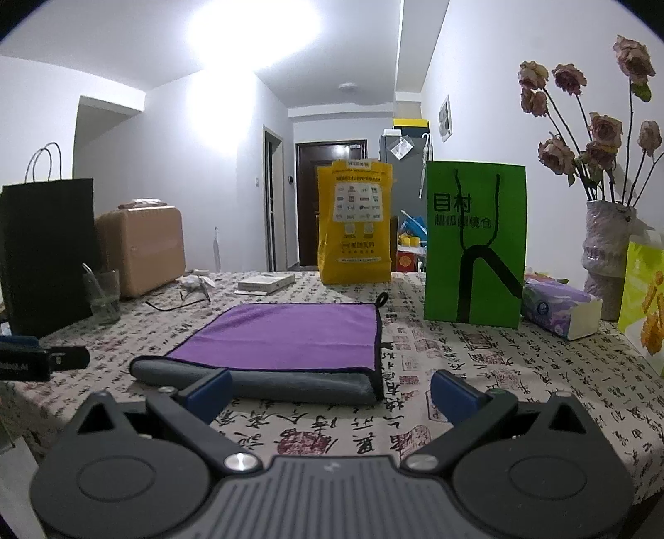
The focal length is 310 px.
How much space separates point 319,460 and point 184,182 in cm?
351.9

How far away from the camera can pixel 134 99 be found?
8.264ft

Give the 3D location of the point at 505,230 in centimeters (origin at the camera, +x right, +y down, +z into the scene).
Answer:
(27.2, -10.8, 42.9)

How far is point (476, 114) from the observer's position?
1430 millimetres

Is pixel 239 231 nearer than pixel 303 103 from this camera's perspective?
Yes

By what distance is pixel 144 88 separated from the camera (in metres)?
2.578

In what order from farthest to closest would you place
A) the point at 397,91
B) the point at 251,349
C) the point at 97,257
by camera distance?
the point at 397,91 → the point at 97,257 → the point at 251,349

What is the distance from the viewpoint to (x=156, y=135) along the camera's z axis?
2.780 meters

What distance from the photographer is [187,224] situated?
3002mm

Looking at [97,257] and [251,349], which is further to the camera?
[97,257]

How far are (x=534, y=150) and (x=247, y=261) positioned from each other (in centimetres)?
297.8

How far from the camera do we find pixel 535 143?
2.834 feet

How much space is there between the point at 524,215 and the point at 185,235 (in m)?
3.298

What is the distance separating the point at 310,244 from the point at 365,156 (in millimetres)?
1726

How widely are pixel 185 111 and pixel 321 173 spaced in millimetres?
3115

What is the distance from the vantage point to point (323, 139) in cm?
461.5

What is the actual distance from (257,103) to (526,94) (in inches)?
142.31

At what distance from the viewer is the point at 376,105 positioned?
4.156 meters

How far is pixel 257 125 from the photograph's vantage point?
3260 millimetres

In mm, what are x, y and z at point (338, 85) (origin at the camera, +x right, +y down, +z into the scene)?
(59, -2897, 3465)

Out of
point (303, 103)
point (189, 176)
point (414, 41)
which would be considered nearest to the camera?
point (414, 41)

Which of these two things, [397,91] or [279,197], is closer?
[397,91]

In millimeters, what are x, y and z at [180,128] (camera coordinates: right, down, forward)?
(-1725, -1903, 2751)
